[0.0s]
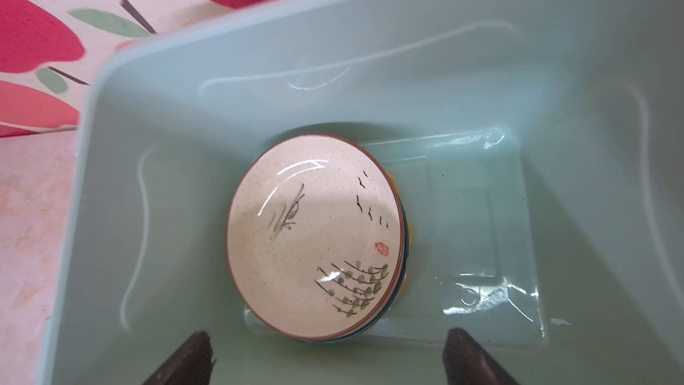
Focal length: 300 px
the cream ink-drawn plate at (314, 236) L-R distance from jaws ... Left by 1.0 cm
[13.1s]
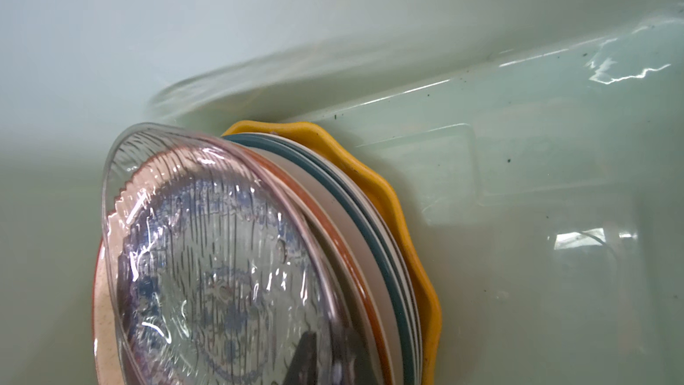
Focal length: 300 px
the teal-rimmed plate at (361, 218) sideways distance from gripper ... Right by 1.5 cm
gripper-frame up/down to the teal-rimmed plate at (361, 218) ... Up by 2.5 cm
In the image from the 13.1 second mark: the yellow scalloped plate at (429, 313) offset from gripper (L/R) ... Right by 4.6 cm
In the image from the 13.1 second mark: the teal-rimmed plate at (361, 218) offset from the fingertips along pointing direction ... 3.1 cm
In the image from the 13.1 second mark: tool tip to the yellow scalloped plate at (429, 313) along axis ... 2.7 cm
